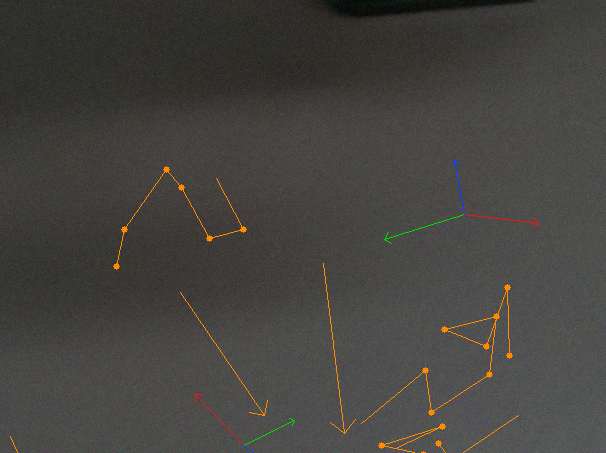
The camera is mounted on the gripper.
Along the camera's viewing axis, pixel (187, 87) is 26 cm out.
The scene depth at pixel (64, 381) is 24 cm.
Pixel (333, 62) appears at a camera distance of 26 cm.
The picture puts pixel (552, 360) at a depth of 24 cm.
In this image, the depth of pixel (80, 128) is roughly 25 cm.
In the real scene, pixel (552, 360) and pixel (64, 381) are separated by 13 cm, point to point.
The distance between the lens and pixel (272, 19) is 26 cm.
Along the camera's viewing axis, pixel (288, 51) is 26 cm out.
